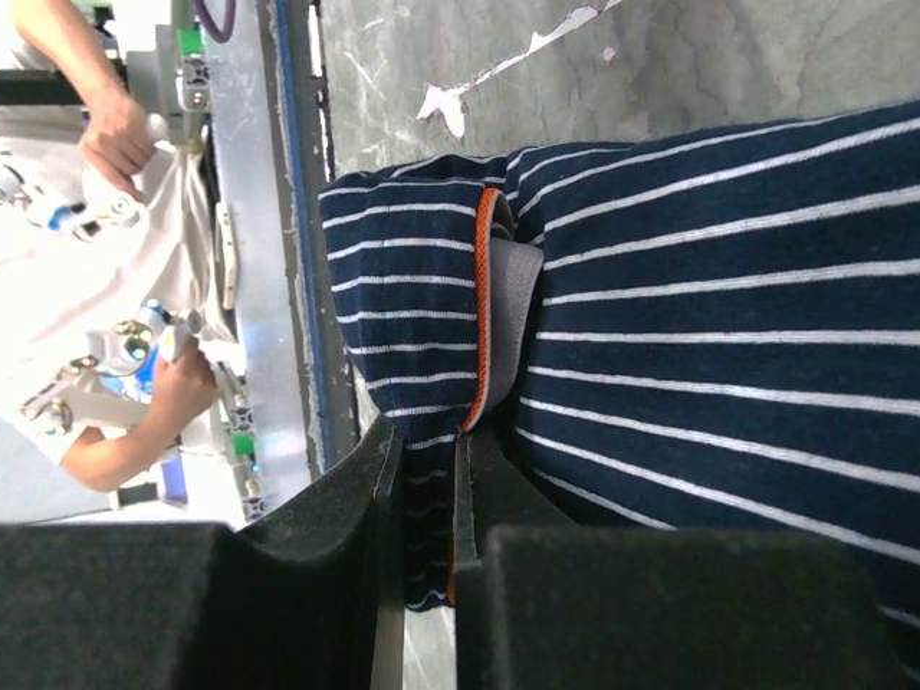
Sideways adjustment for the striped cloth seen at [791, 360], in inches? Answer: 1.7 in right
